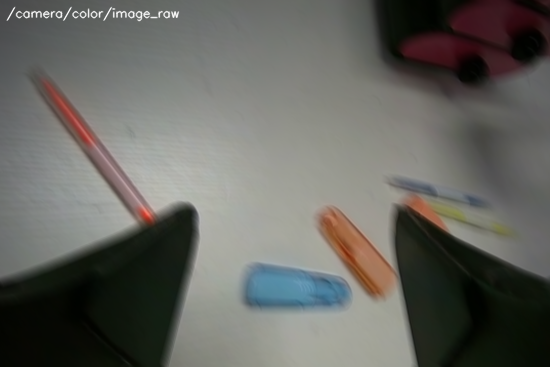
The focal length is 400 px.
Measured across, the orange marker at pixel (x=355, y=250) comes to 3 cm.
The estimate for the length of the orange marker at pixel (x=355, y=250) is 9 cm.
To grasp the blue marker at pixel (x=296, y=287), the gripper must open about 3 cm.
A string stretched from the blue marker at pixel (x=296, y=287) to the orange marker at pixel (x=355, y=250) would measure 6 cm.
